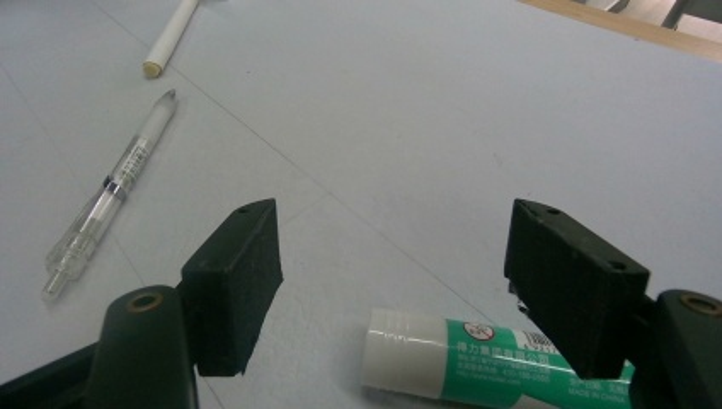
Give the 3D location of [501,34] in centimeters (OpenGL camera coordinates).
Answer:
(12.0, 14.3, -31.3)

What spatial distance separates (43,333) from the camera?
145mm

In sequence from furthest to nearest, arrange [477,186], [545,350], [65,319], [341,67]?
[341,67] > [477,186] > [65,319] > [545,350]

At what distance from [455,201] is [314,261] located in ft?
0.256

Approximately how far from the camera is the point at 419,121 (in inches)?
9.19

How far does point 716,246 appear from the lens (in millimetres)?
174

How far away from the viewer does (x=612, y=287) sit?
0.210 feet

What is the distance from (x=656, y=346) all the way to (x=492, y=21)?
0.335 metres

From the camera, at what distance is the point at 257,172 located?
0.203 meters

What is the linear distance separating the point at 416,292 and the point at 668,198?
0.148m

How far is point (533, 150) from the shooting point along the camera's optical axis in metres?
0.216

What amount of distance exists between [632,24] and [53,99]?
0.509 metres

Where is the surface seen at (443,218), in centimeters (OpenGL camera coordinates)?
(4.1, -0.7, -18.3)

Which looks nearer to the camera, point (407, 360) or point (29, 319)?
point (407, 360)

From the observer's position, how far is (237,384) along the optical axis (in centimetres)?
13.2

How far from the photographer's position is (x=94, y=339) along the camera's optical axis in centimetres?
14.3

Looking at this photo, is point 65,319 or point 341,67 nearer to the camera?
point 65,319

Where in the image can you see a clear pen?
(109, 193)
